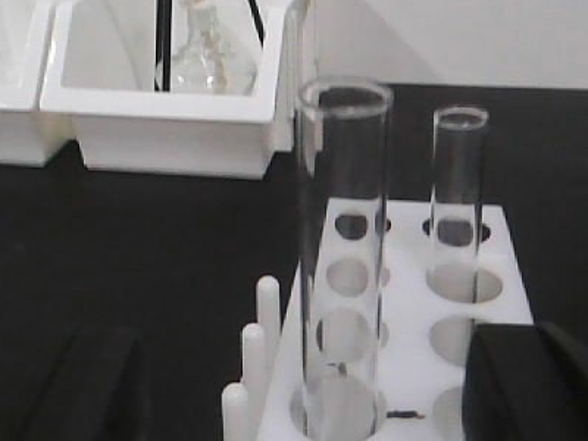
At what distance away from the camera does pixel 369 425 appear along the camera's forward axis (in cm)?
17.2

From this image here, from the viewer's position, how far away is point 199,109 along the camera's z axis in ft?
1.500

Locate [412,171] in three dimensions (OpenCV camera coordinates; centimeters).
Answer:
(8.2, -3.4, 50.4)

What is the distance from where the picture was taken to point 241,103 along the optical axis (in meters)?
0.453

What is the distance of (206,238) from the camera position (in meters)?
0.432

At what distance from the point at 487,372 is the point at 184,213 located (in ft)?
1.217

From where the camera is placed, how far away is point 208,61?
1.805 feet

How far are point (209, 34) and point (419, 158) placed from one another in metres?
0.182

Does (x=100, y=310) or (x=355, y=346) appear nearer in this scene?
(x=355, y=346)

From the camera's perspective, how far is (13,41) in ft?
2.227

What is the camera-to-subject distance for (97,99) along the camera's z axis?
469mm

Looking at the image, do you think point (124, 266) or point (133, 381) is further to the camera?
point (124, 266)

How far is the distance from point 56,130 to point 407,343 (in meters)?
0.395

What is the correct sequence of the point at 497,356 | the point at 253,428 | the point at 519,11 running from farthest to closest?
the point at 519,11, the point at 253,428, the point at 497,356

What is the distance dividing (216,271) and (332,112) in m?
0.280

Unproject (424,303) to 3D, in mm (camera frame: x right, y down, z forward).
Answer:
(38, 24, 215)

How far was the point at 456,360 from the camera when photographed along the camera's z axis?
0.635ft

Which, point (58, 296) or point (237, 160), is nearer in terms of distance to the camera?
point (58, 296)

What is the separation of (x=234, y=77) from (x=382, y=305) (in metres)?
0.388

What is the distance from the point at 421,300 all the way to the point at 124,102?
306mm

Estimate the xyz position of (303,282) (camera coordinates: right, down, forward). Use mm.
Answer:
(2, 13, 157)

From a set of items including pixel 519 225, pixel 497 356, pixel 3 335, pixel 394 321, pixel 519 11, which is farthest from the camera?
pixel 519 11

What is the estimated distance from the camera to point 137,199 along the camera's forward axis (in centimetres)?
47.6
